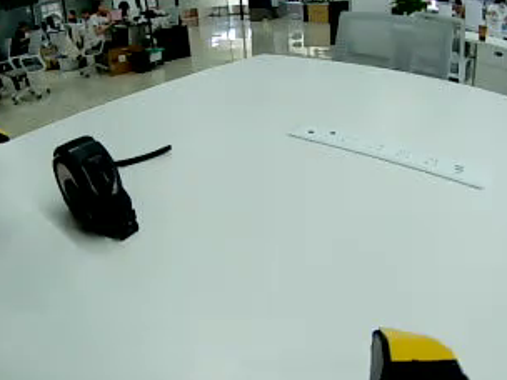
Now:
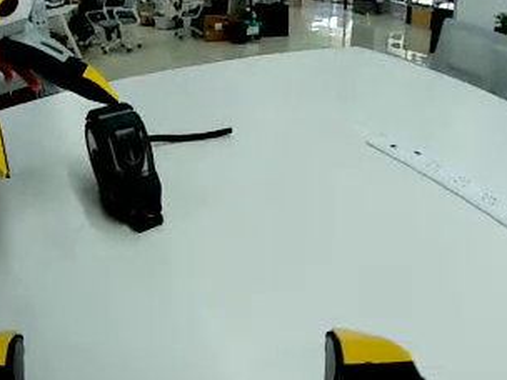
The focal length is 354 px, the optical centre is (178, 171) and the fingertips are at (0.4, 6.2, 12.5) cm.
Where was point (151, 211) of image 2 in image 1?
[129, 220]
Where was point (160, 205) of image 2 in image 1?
[135, 215]
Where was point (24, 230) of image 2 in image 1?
[14, 260]
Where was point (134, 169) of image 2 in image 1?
[107, 188]
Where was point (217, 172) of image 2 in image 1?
[169, 183]
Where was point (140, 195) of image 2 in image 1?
[116, 210]
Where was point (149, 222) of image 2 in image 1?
[128, 230]
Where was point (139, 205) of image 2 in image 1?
[117, 218]
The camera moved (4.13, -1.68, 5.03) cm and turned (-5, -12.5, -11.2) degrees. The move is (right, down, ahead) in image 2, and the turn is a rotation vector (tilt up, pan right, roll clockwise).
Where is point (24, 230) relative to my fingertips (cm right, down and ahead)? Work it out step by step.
In image 1: (14, 260)
Lens distortion: too large to triangulate
Estimated depth ~ 29.3 cm
Right of the camera ~ -13.8 cm
Down from the camera ~ 5.4 cm
From the fingertips = (right, down, depth) - fingertips = (-13.8, 5.4, 29.3) - (0.4, 6.2, 12.5) = (-14.2, -0.8, 16.8) cm
If I closed now, would that point be between the fingertips? no
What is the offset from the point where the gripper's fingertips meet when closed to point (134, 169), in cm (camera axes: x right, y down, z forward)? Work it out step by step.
In image 1: (107, 188)
Lens distortion: small
Without the rotation = (107, 188) rotated by (5, 12.5, 11.2) degrees = (186, 151)
Disparity in x = 186 - 134 = 52 px
Pixels from centre = 186 - 178 = 8 px
Depth = (focal length * move right - pixels from centre * move ahead) / disparity = (354 * 4.13 - 8 * 5.03) / 52 = (1462.02 - 40.24) / 52 = 1421.78 / 52 = 27.3 cm
Right of the camera = (x - centre x) * depth / focal length = (134 - 178) * 27.3 / 354 = -3.4 cm
Down from the camera = (y - centre y) * depth / focal length = (169 - 171) * 27.3 / 354 = -0.2 cm
From the fingertips = (right, down, depth) - fingertips = (-3.4, -0.2, 27.3) - (0.4, 6.2, 12.5) = (-3.8, -6.4, 14.8) cm
If I closed now, would that point be between the fingertips? no
